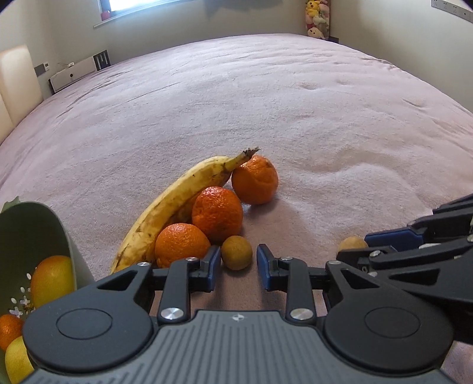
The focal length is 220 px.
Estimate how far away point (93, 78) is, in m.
0.944
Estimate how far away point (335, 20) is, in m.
1.573
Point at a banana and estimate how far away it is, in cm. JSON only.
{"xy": [171, 207], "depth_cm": 19.0}
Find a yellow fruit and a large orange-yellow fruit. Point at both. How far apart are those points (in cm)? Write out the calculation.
Yellow fruit: at (237, 252), depth ~ 16.0 cm
Large orange-yellow fruit: at (179, 240), depth ~ 15.7 cm
Offset in the image plane ~ 4.3 cm
Depth offset = 16.0 - 15.7 = 0.3 cm
Straight-line distance = sqrt(offset in the image plane**2 + depth offset**2) = sqrt(4.3**2 + 0.3**2) = 4.3 cm
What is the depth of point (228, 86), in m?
0.436
